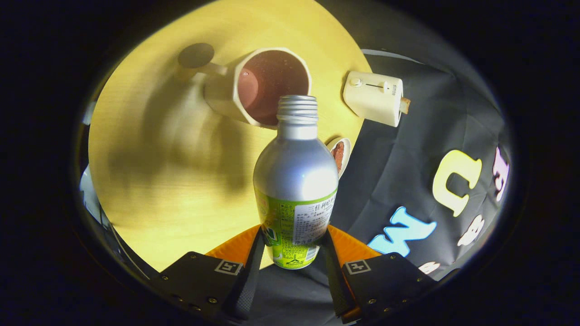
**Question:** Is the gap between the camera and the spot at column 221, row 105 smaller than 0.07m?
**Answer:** No

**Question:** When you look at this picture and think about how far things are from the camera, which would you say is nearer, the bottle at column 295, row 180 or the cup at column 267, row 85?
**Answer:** bottle

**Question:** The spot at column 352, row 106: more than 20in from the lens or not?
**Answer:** No

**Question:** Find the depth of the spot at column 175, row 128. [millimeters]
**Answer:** 161

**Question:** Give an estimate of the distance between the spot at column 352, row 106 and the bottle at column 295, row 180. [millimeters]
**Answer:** 420

